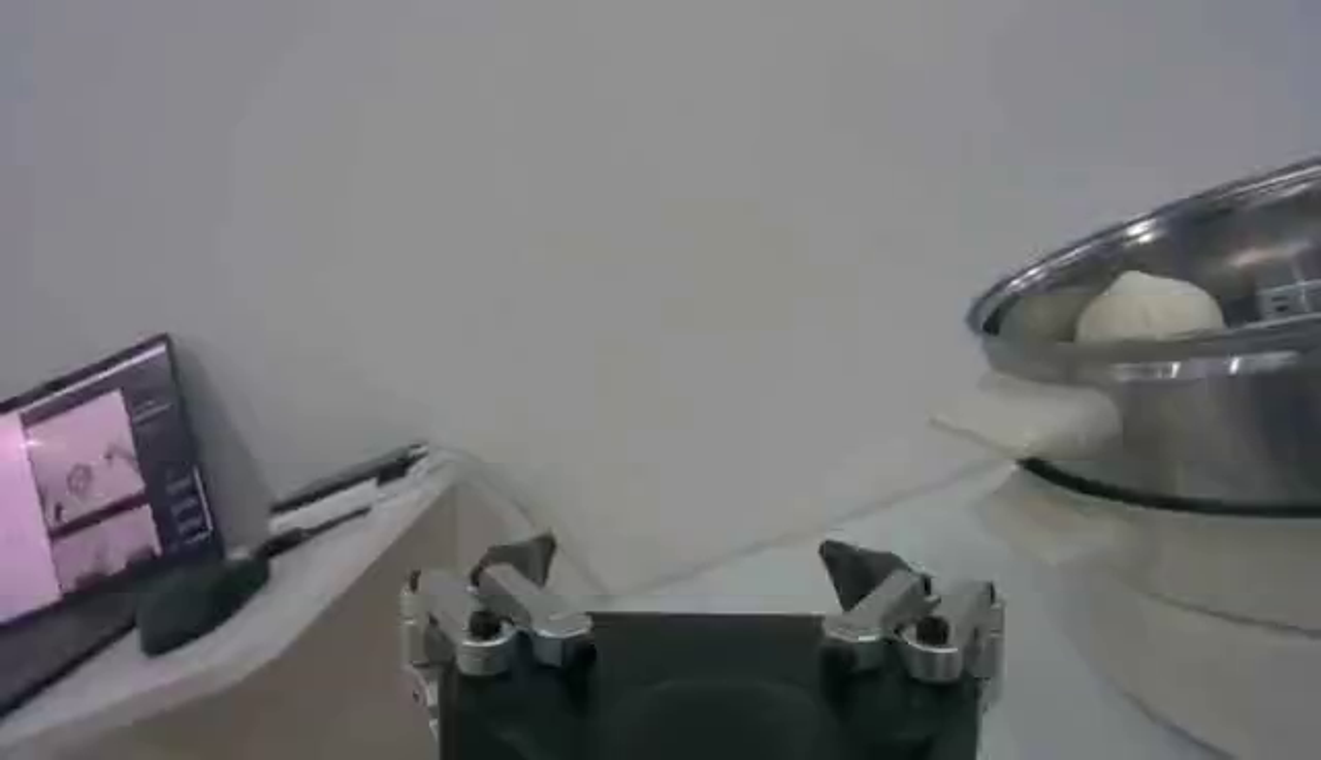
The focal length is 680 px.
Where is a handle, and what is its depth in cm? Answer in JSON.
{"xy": [1028, 418], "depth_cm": 29.3}
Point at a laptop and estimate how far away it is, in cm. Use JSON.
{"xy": [108, 521], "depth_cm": 73.9}
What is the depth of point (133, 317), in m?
0.757
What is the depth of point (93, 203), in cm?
73.6
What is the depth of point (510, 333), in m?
0.715
